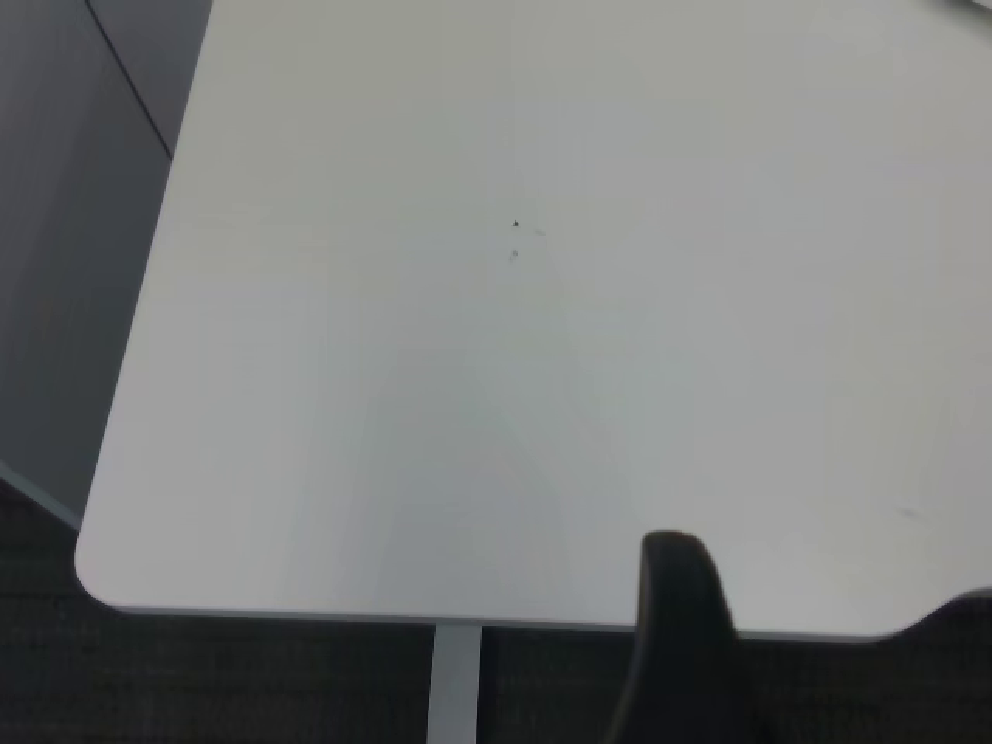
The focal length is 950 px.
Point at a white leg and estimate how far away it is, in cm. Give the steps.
Position in the image: (453, 712)
Opposite edges: (432, 683), (478, 686)
Size in the image = sqrt((478 - 432)^2 + (686 - 683)^2) = 46 px
Actual size: about 6.6 cm
Depth = focal length * actual size / size in the image = 950 * 6.6 / 46 = 136.3 cm
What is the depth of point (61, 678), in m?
1.390
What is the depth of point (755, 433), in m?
0.497
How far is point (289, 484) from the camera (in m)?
0.501
